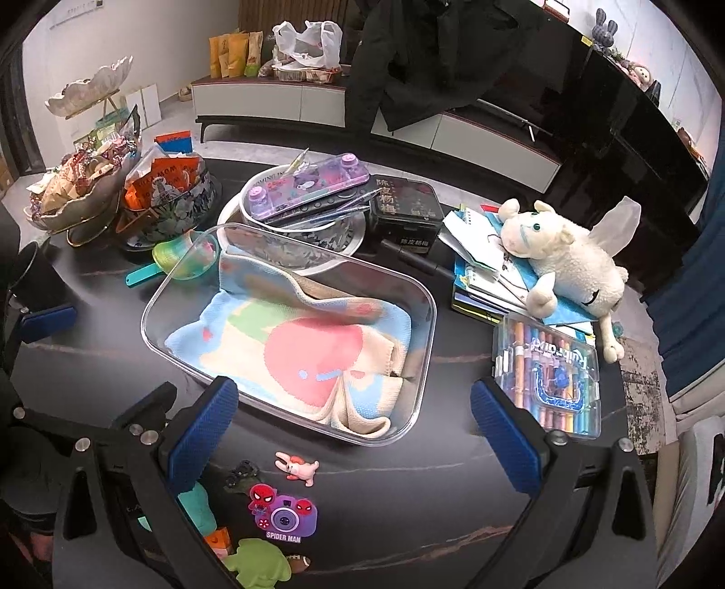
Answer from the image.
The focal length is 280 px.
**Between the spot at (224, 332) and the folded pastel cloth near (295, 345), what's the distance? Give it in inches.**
3.2

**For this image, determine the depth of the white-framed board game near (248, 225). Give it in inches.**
Not in this picture

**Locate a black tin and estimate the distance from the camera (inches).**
(406, 209), 13.8 inches

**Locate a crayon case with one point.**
(551, 376)

